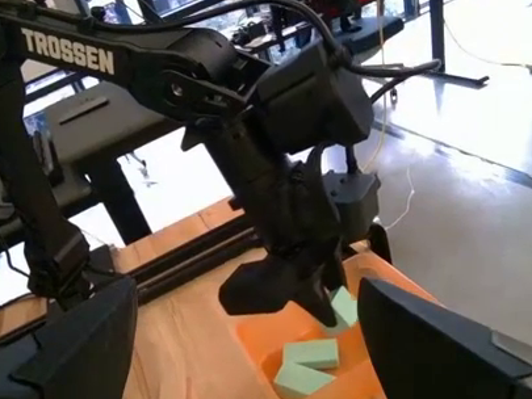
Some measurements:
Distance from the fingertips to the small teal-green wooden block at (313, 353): 40 centimetres.
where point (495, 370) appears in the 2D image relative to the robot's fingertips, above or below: Below.
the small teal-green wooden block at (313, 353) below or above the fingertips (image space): Below.
